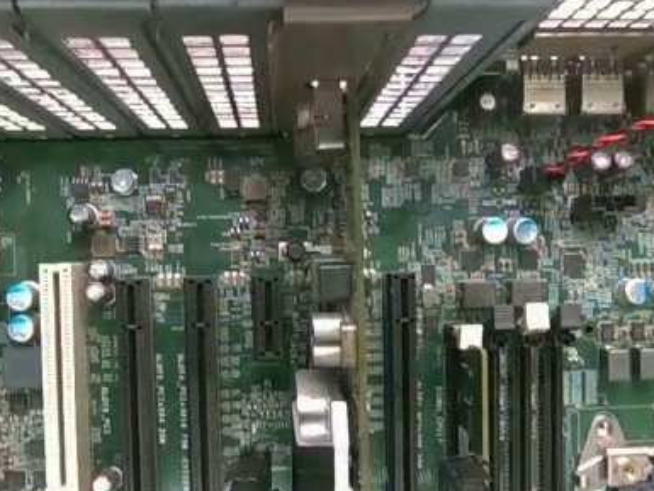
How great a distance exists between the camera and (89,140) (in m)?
0.21

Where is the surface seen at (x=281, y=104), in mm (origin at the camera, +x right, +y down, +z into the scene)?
(-11, -34, 165)

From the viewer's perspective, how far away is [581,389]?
0.705 ft

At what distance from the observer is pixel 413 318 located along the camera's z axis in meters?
0.20

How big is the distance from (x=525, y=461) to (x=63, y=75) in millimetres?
172

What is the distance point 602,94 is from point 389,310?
0.297 feet

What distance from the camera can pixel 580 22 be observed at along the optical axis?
0.17m

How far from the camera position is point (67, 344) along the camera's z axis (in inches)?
7.57

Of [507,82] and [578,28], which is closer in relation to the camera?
[578,28]

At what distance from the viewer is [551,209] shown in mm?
216

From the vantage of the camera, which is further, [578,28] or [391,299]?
[391,299]

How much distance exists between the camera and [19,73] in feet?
0.44

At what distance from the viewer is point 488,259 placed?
0.702 ft

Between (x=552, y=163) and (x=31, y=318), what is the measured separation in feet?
0.55

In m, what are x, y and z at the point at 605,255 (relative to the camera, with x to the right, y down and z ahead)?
(0.090, 0.003, 0.217)

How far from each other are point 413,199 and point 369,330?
1.71 inches

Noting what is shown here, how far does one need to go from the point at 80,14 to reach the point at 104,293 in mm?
110

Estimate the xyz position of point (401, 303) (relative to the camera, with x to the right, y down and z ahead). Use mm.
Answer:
(23, 18, 205)

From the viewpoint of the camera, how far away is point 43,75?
13.5 cm

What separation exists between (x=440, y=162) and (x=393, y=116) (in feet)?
0.11
